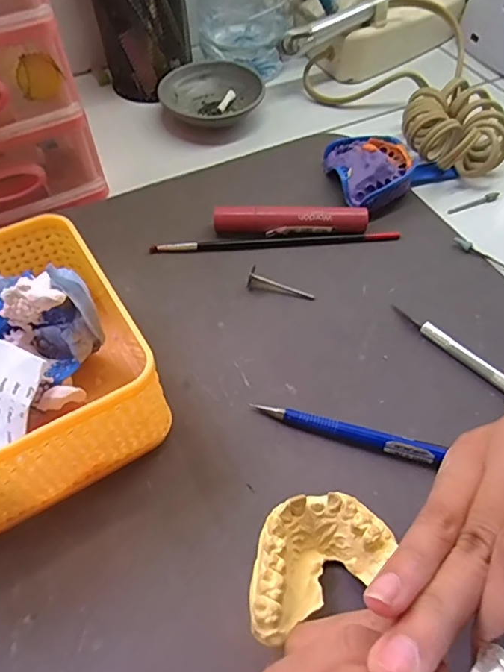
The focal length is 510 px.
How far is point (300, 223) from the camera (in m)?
0.35
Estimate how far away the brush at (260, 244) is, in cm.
35.3
